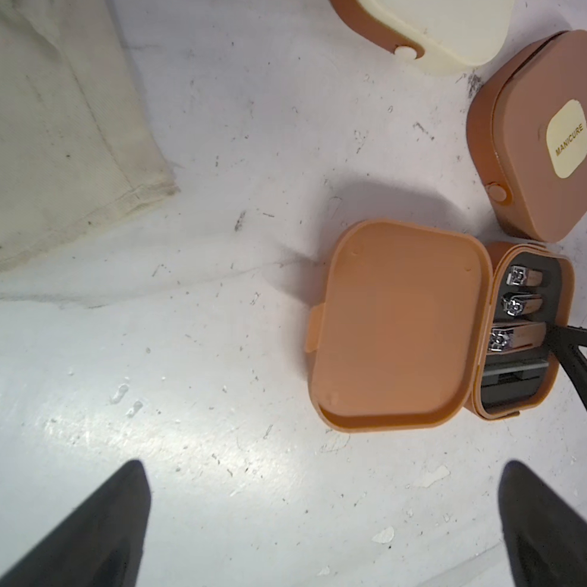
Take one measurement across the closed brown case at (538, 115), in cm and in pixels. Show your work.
Real size ≈ 11.5 cm
Opposite edges: (522, 49), (568, 232)
Size in the image = √((568 - 522)² + (232 - 49)²) = 189 px
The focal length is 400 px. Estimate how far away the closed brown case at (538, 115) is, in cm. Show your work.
Distance from the camera = focal length · real size / size in the image = 400 · 11.5 / 189 = 24.3 cm
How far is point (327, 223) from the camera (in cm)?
21.5
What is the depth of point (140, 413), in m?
0.18
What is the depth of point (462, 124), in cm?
25.0
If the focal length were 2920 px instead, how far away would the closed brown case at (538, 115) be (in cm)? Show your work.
Distance from the camera = focal length · real size / size in the image = 2920 · 11.5 / 189 = 177.7 cm
